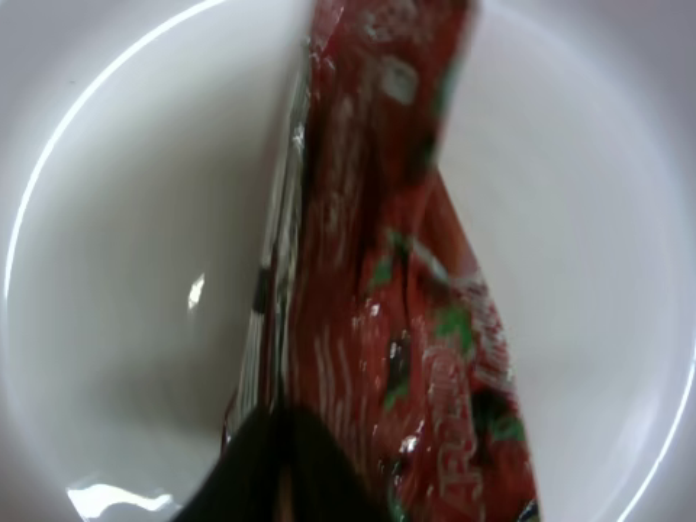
In the wrist camera image, the vertical offset of the large white plate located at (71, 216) from the gripper's pointing line is 3.9 centimeters up.
With the gripper as reference, the large white plate sits to the left.
From the viewpoint of this photo, the large white plate is 9.6 centimeters away.
